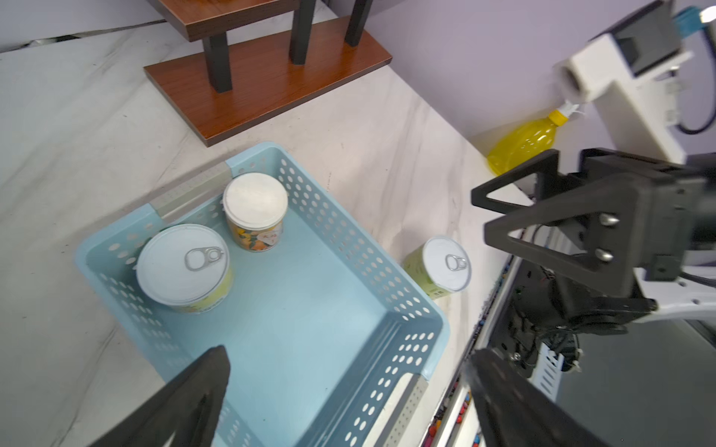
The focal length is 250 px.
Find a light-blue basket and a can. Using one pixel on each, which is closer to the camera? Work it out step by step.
Light-blue basket: pixel (324, 323), depth ≈ 31.5 cm
Can: pixel (185, 275), depth ≈ 23.7 cm
Depths: 23.7 < 31.5
Closer: can
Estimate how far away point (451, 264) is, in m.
0.34
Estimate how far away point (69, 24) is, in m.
0.36
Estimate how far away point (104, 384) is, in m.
0.23
